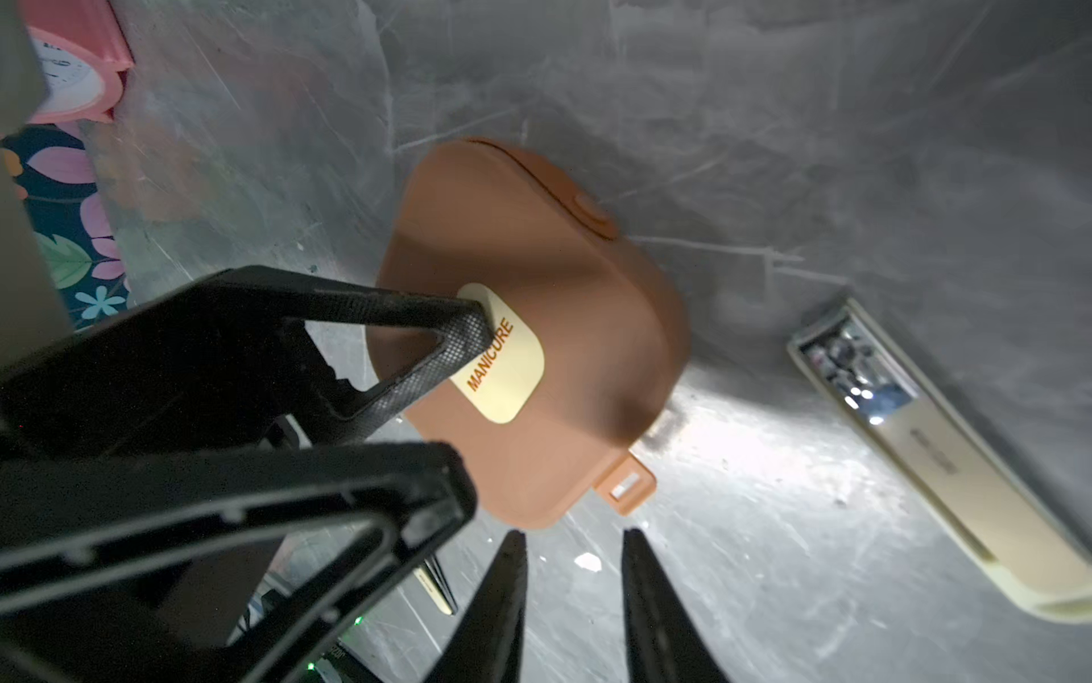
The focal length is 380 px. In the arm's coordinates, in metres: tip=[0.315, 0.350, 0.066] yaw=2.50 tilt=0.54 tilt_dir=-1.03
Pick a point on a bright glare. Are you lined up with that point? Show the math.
Bright glare: at (738, 450)
Spot straight below the gripper: (604, 480)
Gap right in the image: about 0.036 m
Gap up in the image: about 0.010 m
Image right, in the arm's axes = (cos(yaw), sin(yaw)) = (cos(2.50), sin(2.50)) = (-0.801, 0.598)
Image up, in the arm's axes = (-sin(yaw), cos(yaw)) = (-0.598, -0.801)
Move = gap right * image right + gap up * image up = 0.036 * (-0.801, 0.598) + 0.010 * (-0.598, -0.801) = (-0.035, 0.014) m
Goal = tip + move = (0.315, 0.350) + (-0.035, 0.014) = (0.280, 0.364) m
Distance to move = sqrt((-0.035)^2 + 0.014^2) = 0.038 m
Lined up (within 0.02 m)? 0.038 >= 0.02, so no
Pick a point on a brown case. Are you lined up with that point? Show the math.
Brown case: at (549, 283)
Spot straight below the gripper: (604, 480)
Gap right in the image: about -0.017 m
Gap up in the image: about 0.058 m
Image right, in the arm's axes = (cos(yaw), sin(yaw)) = (cos(2.50), sin(2.50)) = (-0.801, 0.598)
Image up, in the arm's axes = (-sin(yaw), cos(yaw)) = (-0.598, -0.801)
Move = gap right * image right + gap up * image up = -0.017 * (-0.801, 0.598) + 0.058 * (-0.598, -0.801) = (-0.021, -0.057) m
Goal = tip + move = (0.315, 0.350) + (-0.021, -0.057) = (0.294, 0.293) m
Distance to move = sqrt((-0.021)^2 + (-0.057)^2) = 0.061 m
Lined up (within 0.02 m)? 0.061 >= 0.02, so no
